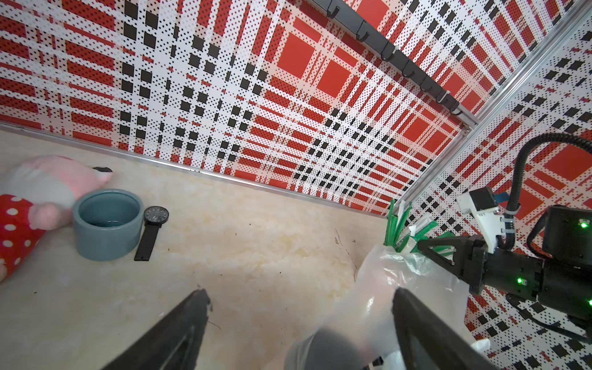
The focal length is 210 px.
Of the right or left border of the picture, which does the black wristwatch sit nearer to?
a) left
b) right
a
Should a hand pushing the squat grey-blue mug toward the gripper rest on its right side, camera's view?
a) no
b) yes
a
If I pad the canvas so the squat grey-blue mug ends up centred, which side needs no padding, right or left?
a) right
b) left
a
